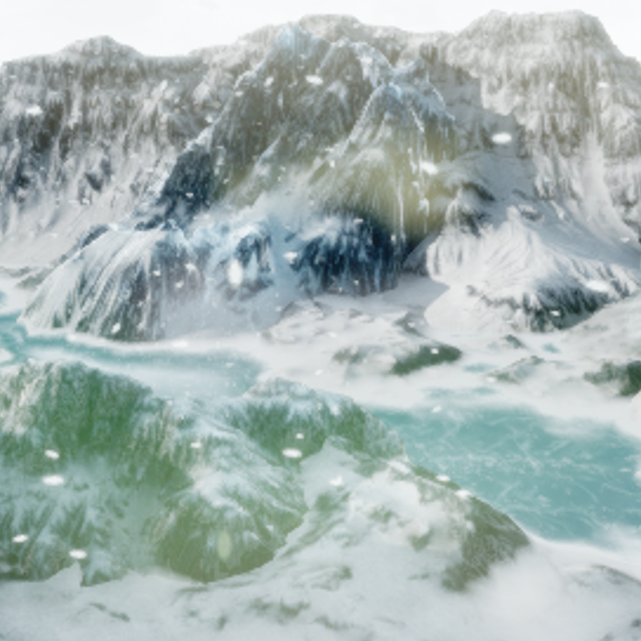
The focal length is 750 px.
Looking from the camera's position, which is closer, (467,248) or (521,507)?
(521,507)

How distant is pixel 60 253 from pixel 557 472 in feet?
40.7

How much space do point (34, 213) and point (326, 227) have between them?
7.99 metres

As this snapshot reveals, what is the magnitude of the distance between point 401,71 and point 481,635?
15090mm

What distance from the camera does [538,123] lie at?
16275 millimetres

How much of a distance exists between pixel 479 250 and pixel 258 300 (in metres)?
4.39

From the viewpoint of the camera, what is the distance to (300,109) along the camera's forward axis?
54.4 ft

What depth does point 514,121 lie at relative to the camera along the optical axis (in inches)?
657

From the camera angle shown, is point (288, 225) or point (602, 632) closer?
point (602, 632)

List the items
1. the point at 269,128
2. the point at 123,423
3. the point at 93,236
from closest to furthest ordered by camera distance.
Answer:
1. the point at 123,423
2. the point at 93,236
3. the point at 269,128

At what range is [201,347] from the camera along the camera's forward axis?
35.9 ft

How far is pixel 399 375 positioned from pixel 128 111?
12.9 metres

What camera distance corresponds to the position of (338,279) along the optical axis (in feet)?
43.4

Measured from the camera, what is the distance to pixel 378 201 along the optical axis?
14.2m

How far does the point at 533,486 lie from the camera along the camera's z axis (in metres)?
7.57

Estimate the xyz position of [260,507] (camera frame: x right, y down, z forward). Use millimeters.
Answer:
(-458, 1398, 5964)

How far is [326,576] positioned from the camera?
5449 mm

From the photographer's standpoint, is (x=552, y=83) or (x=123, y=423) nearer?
(x=123, y=423)

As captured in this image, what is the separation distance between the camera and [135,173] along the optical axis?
59.7ft

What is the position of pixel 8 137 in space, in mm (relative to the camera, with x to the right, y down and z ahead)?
(-7854, -4668, 18618)

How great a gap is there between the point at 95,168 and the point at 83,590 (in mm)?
14680

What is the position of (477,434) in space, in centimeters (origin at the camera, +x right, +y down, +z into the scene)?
(175, 123, 860)

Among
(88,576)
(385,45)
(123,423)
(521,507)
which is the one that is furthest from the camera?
(385,45)
